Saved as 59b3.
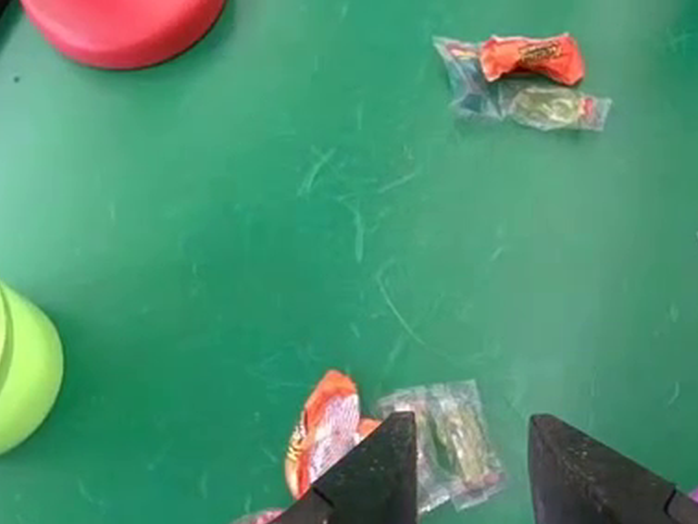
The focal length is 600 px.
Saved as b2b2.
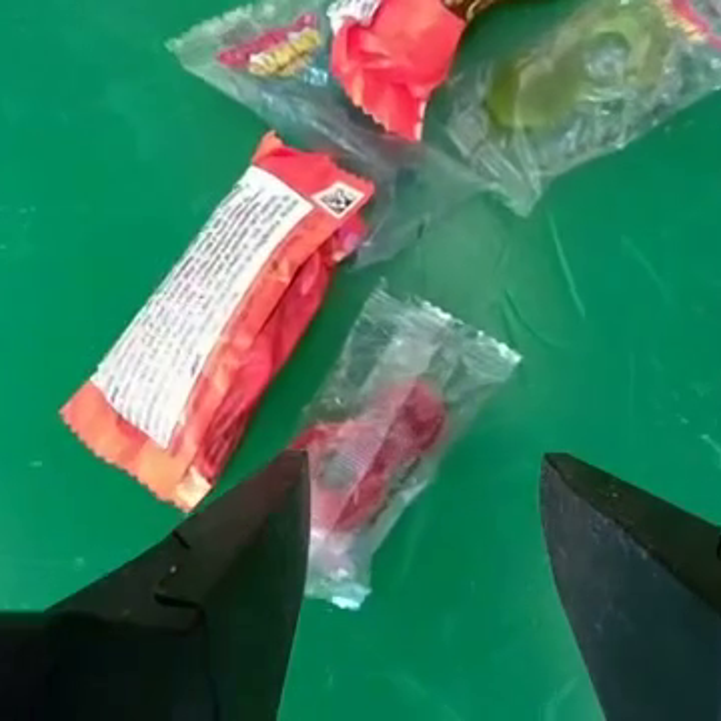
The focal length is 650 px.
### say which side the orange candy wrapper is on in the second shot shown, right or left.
left

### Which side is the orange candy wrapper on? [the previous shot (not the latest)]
right

